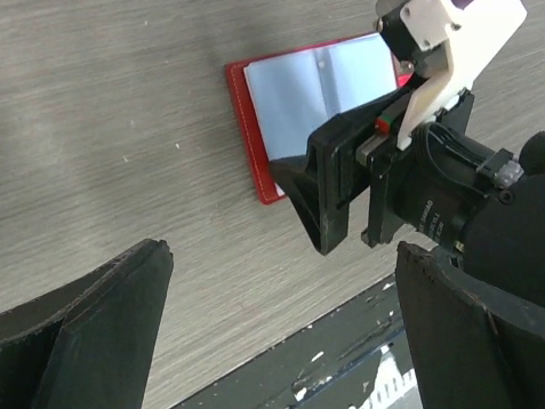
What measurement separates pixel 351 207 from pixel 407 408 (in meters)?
0.227

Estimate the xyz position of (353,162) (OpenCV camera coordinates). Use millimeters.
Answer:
(40, -21, 219)

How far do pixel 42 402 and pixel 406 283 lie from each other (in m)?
0.099

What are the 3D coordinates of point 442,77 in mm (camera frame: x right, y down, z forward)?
(71, -53, 184)

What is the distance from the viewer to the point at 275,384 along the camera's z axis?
363mm

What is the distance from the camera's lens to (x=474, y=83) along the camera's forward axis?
44.6cm

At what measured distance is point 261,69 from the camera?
0.317 metres

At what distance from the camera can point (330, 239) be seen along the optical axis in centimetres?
26.4

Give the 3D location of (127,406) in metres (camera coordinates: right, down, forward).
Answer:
(-0.036, 0.050, 0.112)

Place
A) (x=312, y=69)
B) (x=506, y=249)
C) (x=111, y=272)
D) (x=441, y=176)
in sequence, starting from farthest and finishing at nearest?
1. (x=312, y=69)
2. (x=441, y=176)
3. (x=506, y=249)
4. (x=111, y=272)

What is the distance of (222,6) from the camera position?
0.302 m

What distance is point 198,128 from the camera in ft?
0.996

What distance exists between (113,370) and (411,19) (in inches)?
6.11

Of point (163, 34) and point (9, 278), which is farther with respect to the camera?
point (163, 34)

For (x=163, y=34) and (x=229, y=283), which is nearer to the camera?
(x=163, y=34)

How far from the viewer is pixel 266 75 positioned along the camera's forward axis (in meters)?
0.319

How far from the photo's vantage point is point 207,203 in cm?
31.3

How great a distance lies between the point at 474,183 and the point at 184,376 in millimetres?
234

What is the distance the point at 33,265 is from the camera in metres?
0.263

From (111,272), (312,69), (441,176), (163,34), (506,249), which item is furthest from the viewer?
(312,69)

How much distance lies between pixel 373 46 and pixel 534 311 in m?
0.318

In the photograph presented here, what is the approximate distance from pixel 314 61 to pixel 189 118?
0.355 feet

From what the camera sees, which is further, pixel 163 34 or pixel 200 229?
pixel 200 229
